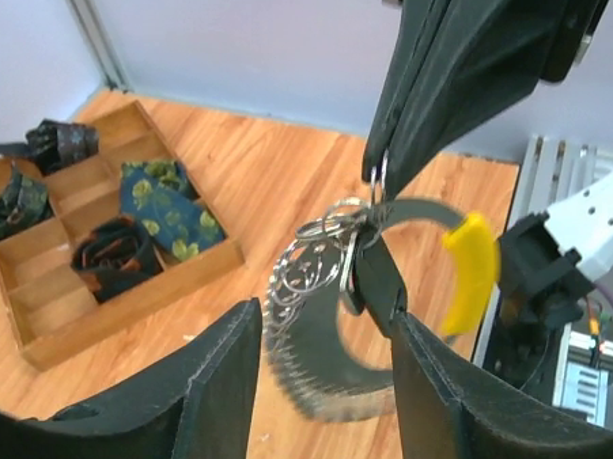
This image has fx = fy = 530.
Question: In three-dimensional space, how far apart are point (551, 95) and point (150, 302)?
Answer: 57.3 cm

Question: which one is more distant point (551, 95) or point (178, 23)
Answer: The more distant is point (178, 23).

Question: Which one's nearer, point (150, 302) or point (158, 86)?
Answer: That would be point (150, 302).

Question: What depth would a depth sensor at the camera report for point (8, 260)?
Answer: The camera is 67.7 cm from point (8, 260).

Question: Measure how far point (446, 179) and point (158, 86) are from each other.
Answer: Just about 55.5 cm.

